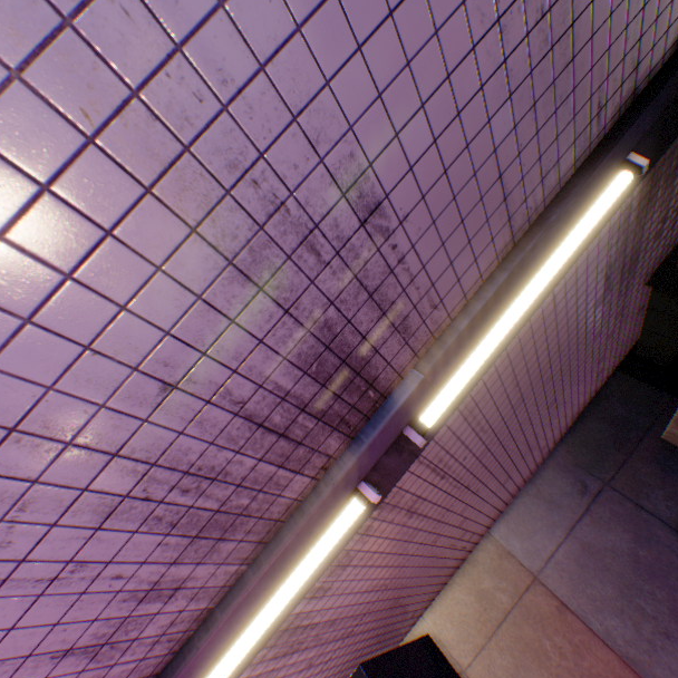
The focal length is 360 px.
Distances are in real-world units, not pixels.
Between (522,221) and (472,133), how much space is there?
0.71 meters

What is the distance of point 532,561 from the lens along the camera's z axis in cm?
469

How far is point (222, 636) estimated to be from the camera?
185cm

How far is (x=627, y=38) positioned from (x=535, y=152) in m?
0.74

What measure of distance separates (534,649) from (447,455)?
3502mm

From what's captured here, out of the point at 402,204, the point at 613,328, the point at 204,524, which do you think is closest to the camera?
the point at 402,204

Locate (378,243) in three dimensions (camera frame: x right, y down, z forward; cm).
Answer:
(15, -37, 138)

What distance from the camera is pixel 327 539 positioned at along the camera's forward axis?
6.94 ft

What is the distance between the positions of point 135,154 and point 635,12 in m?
2.34

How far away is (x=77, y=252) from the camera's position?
84 centimetres

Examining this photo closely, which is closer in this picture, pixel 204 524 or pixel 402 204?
pixel 402 204

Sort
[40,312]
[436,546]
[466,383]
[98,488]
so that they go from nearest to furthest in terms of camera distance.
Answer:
[40,312] → [98,488] → [466,383] → [436,546]

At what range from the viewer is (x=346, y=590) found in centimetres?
286

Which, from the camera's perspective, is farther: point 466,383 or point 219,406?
point 466,383

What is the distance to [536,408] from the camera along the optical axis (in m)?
3.75

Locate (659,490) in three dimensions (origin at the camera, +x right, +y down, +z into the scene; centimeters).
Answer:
(398, 187, 439)

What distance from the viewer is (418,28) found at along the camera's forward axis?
1.07 m

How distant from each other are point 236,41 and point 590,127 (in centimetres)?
196

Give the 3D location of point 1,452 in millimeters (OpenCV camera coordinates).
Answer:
(-874, 293, 940)

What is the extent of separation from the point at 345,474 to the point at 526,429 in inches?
114

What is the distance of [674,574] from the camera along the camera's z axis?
401 centimetres

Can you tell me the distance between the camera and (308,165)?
1066mm

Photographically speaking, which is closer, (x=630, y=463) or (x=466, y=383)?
(x=466, y=383)
